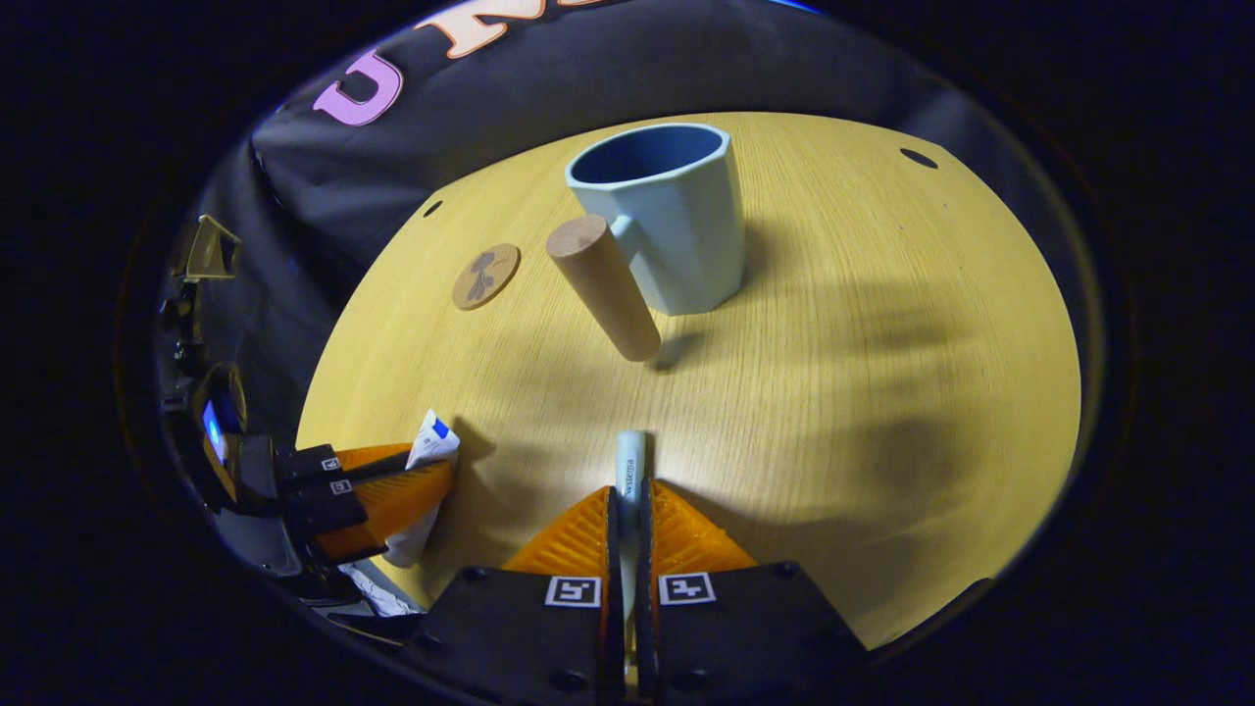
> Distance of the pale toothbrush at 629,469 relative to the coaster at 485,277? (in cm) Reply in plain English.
The segment joining the coaster at 485,277 and the pale toothbrush at 629,469 has a length of 23.7 cm.
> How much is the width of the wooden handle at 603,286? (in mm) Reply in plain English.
The breadth of the wooden handle at 603,286 is about 20 mm.
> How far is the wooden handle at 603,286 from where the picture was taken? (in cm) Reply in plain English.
The distance between the lens and the wooden handle at 603,286 is 10.2 cm.
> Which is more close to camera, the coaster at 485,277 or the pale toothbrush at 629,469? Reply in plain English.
From the camera's viewpoint, the closer of the coaster at 485,277 and the pale toothbrush at 629,469 is the pale toothbrush.
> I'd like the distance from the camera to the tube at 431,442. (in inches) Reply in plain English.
Along the camera's viewing axis, the tube at 431,442 is 6.8 in out.
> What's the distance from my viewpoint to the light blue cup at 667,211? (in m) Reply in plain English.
In this image, the depth of the light blue cup at 667,211 is roughly 0.107 m.
